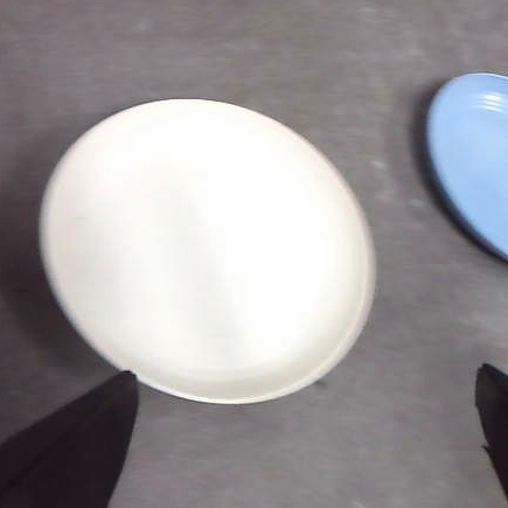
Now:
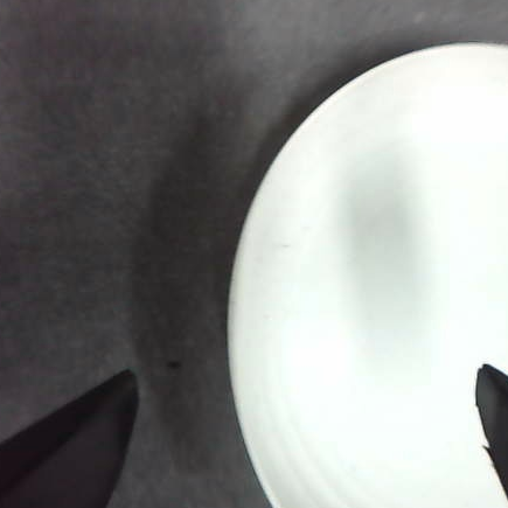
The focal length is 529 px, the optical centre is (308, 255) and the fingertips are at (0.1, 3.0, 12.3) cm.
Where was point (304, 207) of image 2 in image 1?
[92, 193]
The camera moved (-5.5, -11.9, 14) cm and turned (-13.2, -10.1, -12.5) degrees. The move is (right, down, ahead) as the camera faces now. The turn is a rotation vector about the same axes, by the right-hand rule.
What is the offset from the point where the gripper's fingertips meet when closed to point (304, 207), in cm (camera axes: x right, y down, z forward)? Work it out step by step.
In image 1: (92, 193)
Lens distortion: small
Without the rotation = (92, 193) rotated by (13.2, 10.1, 12.5) degrees = (216, 34)
Shift in y = 34 − 207 = -173 px
Pixels from centre = 34 − 255 = -221 px
Depth = (focal length × move down − pixels from centre × move ahead) ÷ shift = (529 × (-11.9) − (-221) × 14) ÷ (-173) = (-6295.1 − (-3094)) ÷ (-173) = -3201.1 ÷ (-173) = 18.5 cm
Right of the camera = (x − centre x) × depth ÷ focal length = (304 − 308) × 18.5 ÷ 529 = -0.1 cm
Down from the camera = (y − centre y) × depth ÷ focal length = (207 − 255) × 18.5 ÷ 529 = -1.7 cm
Offset = (right, down, depth) − fingertips = (-0.1, -1.7, 18.5) − (0.1, 3.0, 12.3) = (-0.2, -4.7, 6.2) cm
Would closing now pinch that exact spot? no
